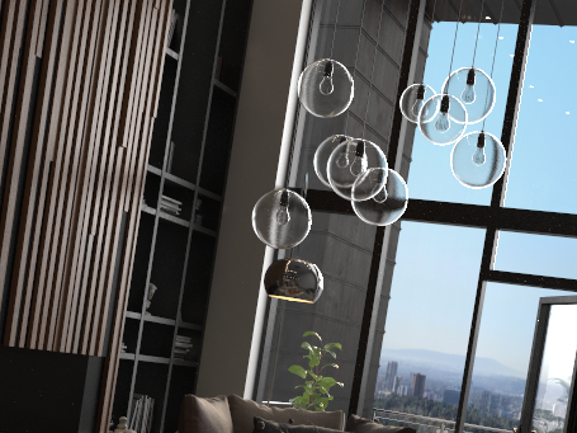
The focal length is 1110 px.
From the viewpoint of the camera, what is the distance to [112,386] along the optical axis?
24.2 feet

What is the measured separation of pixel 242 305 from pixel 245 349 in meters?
0.35

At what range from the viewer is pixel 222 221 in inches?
353

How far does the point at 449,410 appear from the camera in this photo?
8238 millimetres

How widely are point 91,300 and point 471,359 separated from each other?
286cm

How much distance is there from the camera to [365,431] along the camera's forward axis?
265 inches

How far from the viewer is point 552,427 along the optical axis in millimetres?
8178

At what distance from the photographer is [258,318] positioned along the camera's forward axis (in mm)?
8742

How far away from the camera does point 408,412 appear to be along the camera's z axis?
27.4 ft

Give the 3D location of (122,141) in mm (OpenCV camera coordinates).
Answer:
(-1045, -453, 7255)

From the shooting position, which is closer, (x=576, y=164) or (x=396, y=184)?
(x=396, y=184)

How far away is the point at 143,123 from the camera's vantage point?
752 centimetres

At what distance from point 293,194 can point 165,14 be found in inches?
139

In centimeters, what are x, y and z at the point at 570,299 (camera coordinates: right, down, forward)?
(210, 61, 825)

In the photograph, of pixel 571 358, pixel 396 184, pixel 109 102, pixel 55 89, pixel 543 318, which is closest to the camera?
pixel 396 184

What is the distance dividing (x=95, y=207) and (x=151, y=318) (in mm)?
1310

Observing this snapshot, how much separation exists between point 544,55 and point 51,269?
13.2ft

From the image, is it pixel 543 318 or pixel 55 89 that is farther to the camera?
pixel 543 318

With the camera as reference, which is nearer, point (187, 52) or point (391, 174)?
point (391, 174)

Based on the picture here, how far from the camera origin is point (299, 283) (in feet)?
19.1

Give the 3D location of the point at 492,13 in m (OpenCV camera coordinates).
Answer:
(1.54, -1.49, 8.68)

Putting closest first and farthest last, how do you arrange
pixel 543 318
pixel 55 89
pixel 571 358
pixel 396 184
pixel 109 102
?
pixel 396 184 → pixel 55 89 → pixel 109 102 → pixel 571 358 → pixel 543 318

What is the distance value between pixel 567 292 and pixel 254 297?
709 inches
